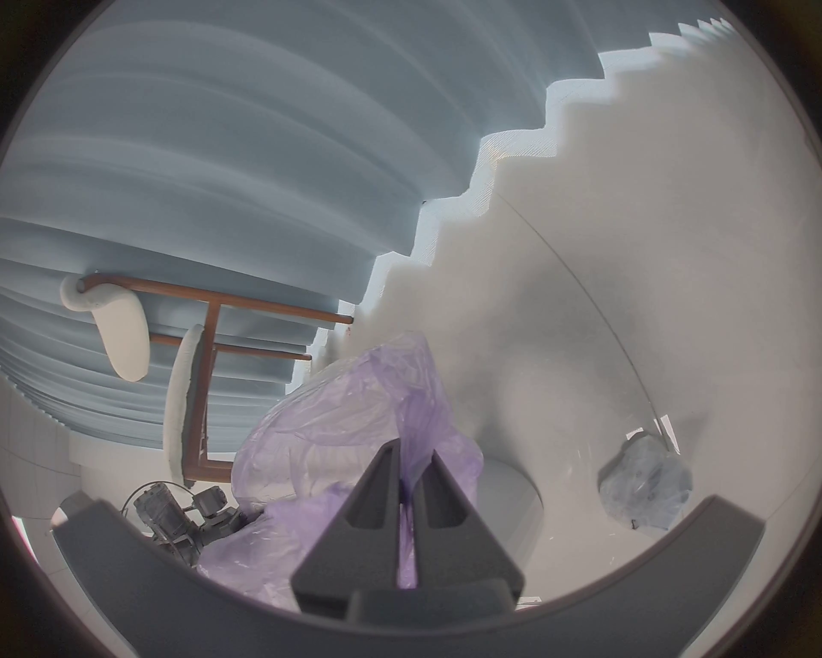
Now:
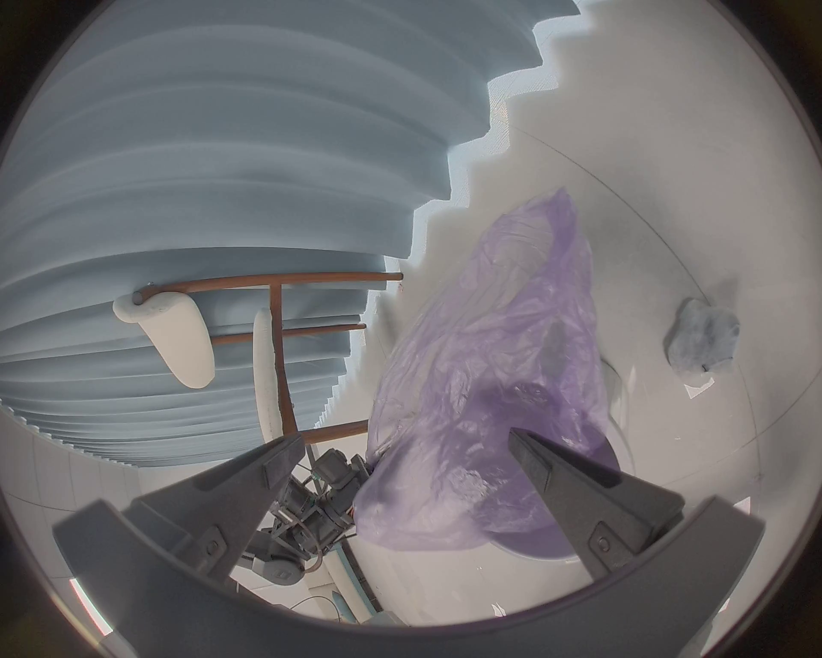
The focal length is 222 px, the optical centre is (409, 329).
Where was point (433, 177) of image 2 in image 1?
[396, 228]
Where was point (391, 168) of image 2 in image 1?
[348, 212]
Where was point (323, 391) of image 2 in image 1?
[258, 410]
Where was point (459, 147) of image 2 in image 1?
[433, 201]
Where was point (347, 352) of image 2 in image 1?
[288, 379]
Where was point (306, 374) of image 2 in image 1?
[244, 391]
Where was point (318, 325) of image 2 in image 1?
[260, 347]
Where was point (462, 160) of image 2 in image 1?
[435, 215]
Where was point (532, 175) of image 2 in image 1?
[499, 250]
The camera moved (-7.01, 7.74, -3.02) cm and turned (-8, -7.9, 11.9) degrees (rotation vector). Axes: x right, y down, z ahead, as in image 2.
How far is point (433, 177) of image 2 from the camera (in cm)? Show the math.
In image 1: (396, 228)
Lens distortion: too large to triangulate
Depth ~ 42.6 cm
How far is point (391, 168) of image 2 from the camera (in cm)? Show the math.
In image 1: (348, 212)
Lens distortion: too large to triangulate
Depth ~ 37.1 cm
